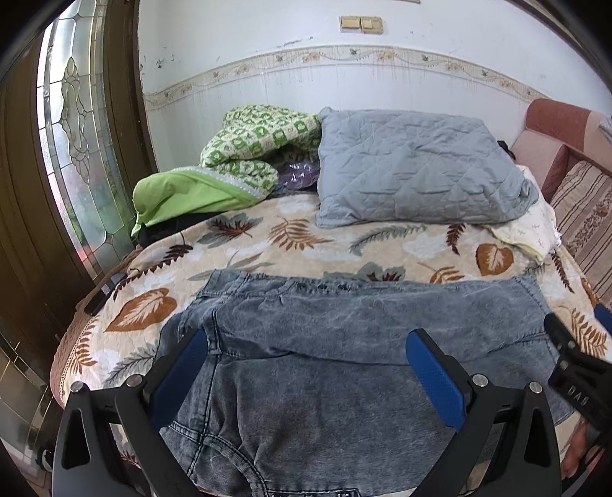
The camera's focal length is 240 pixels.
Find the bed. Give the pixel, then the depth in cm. (x=306, y=244), 50.4 cm
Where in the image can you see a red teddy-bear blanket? not visible
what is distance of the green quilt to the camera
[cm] 60.9 cm
